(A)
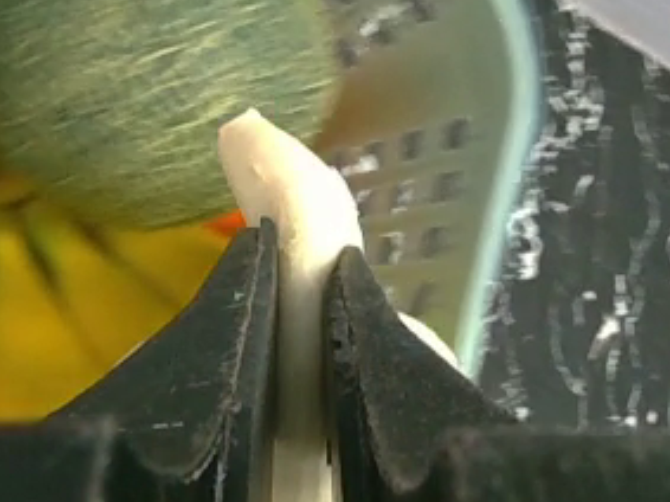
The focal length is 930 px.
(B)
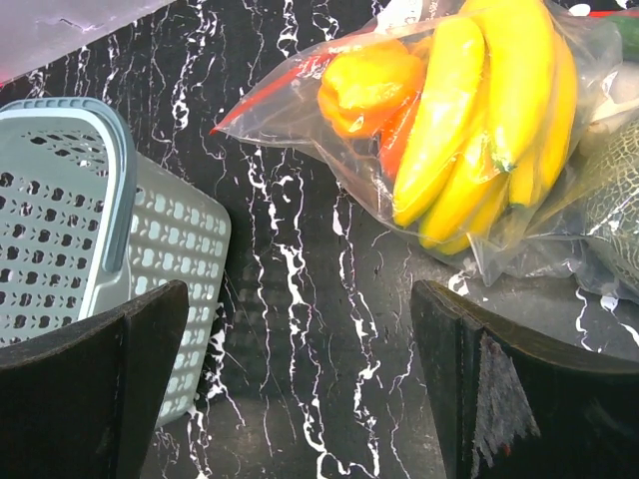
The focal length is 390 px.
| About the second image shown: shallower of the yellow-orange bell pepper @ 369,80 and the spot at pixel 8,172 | the yellow-orange bell pepper @ 369,80 |
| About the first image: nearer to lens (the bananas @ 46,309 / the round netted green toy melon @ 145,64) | the round netted green toy melon |
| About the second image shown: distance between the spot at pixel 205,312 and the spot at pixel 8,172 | 8.7 inches |
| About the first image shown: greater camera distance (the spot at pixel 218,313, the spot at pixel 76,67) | the spot at pixel 76,67 |
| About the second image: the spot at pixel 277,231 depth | 15.9 inches |
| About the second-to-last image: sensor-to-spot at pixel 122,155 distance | 10.0 inches |
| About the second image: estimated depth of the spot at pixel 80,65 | 23.3 inches |
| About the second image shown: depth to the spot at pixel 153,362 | 4.4 inches |
